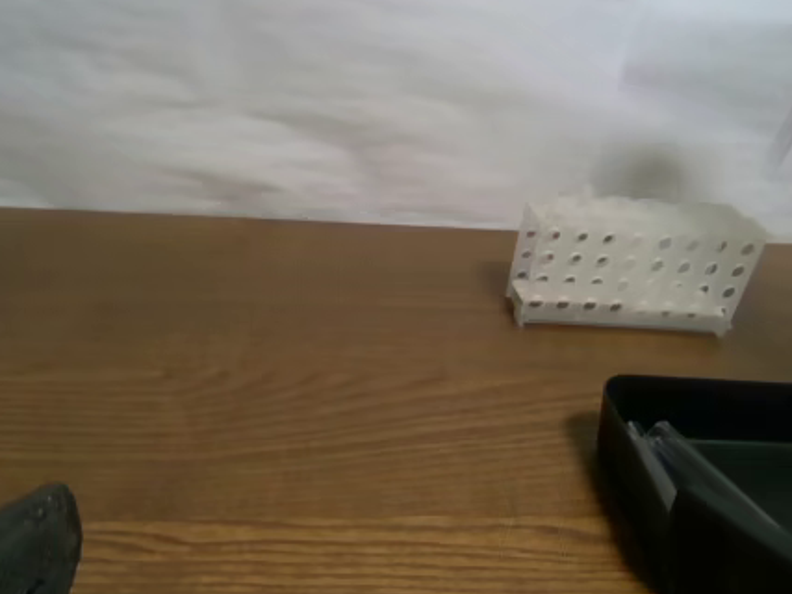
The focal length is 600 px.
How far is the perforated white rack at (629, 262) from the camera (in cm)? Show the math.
True span: about 18.6 cm
Edge pixels: (516, 257), (751, 270)
Apparent span = sqrt((751 - 516)^2 + (270 - 257)^2) = 235 px
Distance from the camera = focal length * true span / apparent span = 600 * 18.6 / 235 = 47.5 cm
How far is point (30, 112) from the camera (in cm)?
57.1
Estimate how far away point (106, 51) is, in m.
0.545
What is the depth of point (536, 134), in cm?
59.9
